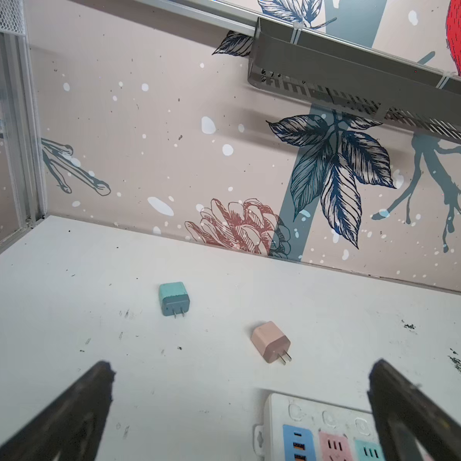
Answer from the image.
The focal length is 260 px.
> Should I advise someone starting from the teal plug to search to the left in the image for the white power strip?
No
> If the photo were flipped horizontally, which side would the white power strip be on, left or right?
Left
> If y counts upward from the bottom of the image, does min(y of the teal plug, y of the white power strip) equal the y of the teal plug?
No
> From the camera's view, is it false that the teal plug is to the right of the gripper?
Yes
